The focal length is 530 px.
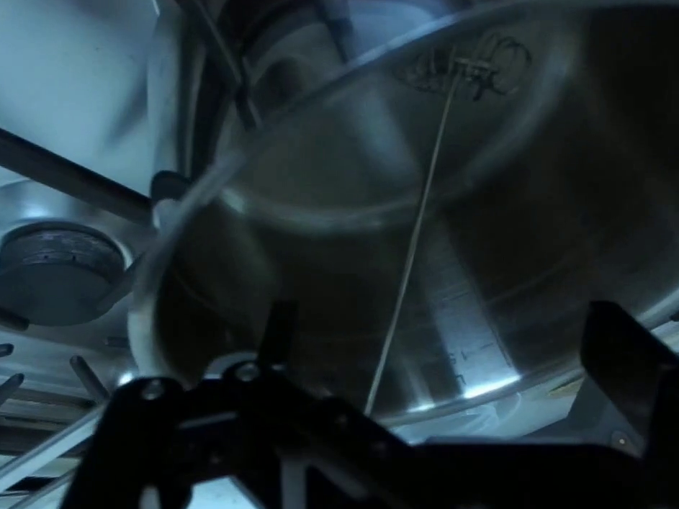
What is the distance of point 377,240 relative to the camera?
24.4 cm

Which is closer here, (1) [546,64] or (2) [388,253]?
(1) [546,64]

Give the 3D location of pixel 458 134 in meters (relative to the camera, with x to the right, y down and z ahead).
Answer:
(0.051, -0.052, 0.228)

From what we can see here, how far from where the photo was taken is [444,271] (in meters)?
0.233

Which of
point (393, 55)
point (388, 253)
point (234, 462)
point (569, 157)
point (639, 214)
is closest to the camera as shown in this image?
point (393, 55)

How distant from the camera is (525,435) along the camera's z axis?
0.872 metres

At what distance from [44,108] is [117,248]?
92 mm

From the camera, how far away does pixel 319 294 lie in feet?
0.736

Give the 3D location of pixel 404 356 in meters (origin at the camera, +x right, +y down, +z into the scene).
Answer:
(0.027, 0.042, 0.217)

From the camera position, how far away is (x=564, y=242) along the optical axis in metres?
0.209

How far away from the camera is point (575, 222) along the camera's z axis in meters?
0.207

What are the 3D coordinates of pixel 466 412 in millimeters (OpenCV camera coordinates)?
(51, 64, 211)

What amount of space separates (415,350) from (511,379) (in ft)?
0.126

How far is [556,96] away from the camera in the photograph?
8.14 inches

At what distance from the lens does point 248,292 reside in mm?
200

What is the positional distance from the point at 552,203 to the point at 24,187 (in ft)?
0.895

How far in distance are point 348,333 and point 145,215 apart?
10.0 centimetres

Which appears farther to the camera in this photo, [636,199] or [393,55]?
[636,199]

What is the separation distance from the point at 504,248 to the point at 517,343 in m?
0.041

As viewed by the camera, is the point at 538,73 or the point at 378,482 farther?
the point at 538,73

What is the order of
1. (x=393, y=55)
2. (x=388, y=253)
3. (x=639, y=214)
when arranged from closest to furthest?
(x=393, y=55)
(x=639, y=214)
(x=388, y=253)

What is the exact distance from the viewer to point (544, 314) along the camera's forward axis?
0.680 feet

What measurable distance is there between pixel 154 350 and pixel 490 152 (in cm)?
17.6
